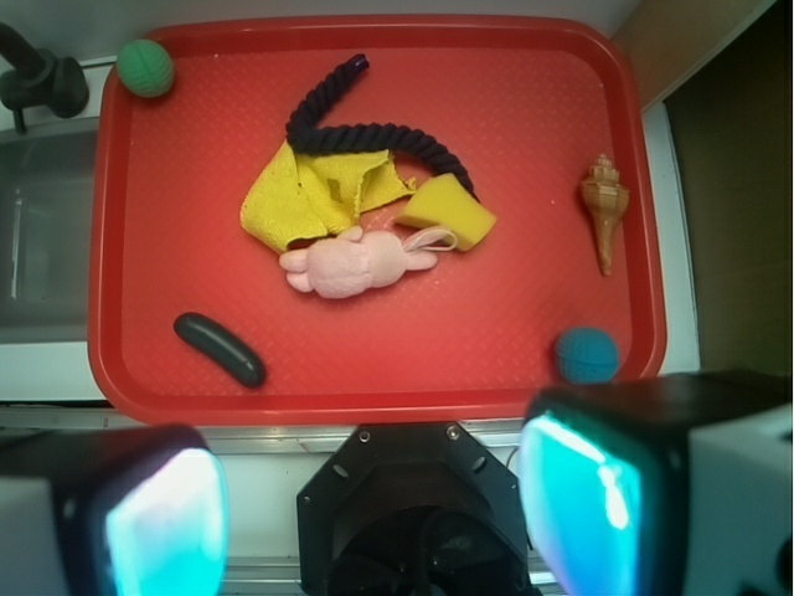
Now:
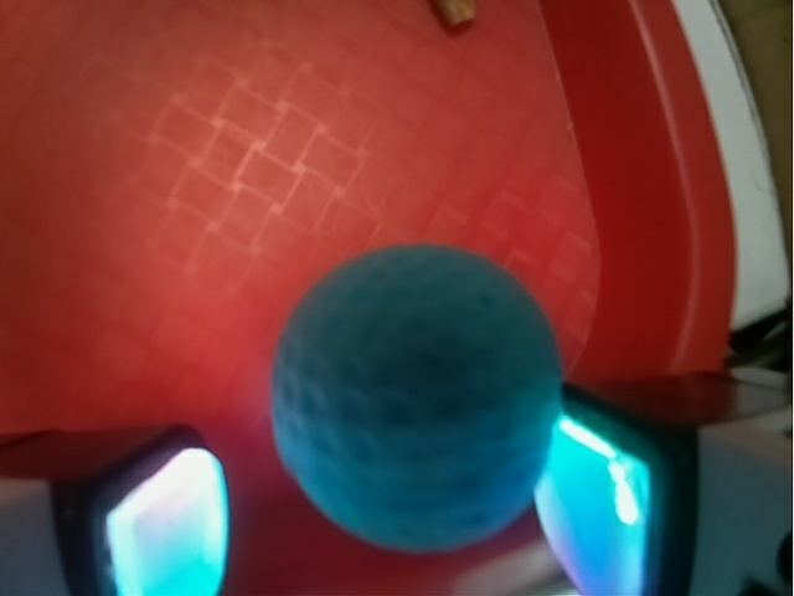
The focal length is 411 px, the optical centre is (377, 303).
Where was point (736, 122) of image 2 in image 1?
[682, 309]
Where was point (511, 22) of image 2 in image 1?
[617, 274]
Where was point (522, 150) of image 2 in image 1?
[615, 307]
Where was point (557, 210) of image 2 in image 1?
[621, 324]
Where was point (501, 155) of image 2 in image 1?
[609, 307]
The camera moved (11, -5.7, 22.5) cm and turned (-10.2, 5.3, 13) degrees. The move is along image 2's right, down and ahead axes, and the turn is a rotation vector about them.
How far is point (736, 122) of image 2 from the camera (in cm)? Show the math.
Match in image 1: (682, 309)
Lens distortion: too large to triangulate
Depth ≈ 8.7 cm
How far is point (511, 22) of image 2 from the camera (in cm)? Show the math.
Match in image 1: (617, 274)
Lens distortion: too large to triangulate
Depth ≈ 7.6 cm
